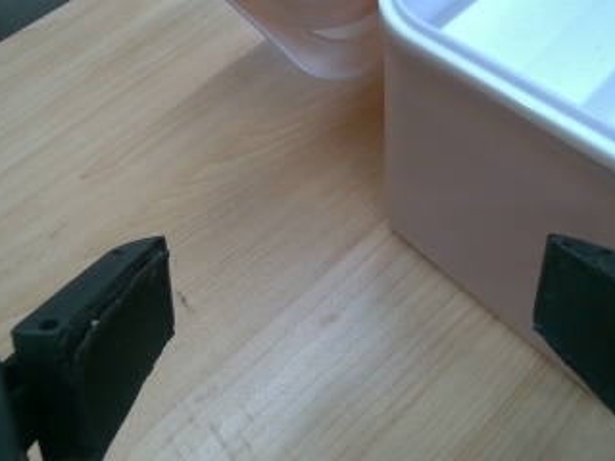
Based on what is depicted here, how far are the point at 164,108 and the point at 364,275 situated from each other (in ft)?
0.60

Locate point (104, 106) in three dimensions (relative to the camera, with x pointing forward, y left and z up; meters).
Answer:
(0.299, 0.146, 0.089)

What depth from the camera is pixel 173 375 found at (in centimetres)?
21.1

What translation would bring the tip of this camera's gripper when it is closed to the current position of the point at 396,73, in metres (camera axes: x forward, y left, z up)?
(0.036, -0.022, 0.064)

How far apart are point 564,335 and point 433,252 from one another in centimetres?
12.5

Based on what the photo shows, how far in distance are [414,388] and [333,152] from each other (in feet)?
0.46

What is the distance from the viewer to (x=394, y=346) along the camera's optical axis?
0.672 ft

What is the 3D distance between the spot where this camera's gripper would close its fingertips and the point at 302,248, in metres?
0.12

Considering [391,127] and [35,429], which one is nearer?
[35,429]

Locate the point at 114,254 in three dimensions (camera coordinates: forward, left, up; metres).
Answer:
(0.080, 0.037, -0.005)

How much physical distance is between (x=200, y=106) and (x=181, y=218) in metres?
0.09

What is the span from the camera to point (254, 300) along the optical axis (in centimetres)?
22.3

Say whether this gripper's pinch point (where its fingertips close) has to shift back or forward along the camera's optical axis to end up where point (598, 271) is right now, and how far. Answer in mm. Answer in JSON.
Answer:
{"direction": "back", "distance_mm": 40}

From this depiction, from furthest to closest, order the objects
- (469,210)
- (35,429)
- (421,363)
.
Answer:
(421,363)
(469,210)
(35,429)

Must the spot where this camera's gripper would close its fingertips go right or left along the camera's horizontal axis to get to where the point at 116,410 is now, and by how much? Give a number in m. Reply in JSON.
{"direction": "left", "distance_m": 0.042}

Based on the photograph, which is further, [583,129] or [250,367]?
[250,367]

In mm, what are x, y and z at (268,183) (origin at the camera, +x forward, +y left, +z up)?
(253, 24, 28)

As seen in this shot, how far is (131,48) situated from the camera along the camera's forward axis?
323 mm

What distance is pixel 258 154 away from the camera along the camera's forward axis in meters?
0.26

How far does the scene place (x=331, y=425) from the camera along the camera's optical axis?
0.19 metres

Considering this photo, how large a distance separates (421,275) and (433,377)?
0.05 metres

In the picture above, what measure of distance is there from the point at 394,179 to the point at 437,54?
2.78 inches

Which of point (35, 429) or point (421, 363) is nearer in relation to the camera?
point (35, 429)

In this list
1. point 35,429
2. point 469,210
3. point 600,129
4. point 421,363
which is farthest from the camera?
point 421,363

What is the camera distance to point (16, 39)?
13.71 inches

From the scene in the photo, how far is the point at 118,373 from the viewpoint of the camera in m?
0.07

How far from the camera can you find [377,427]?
7.52 inches
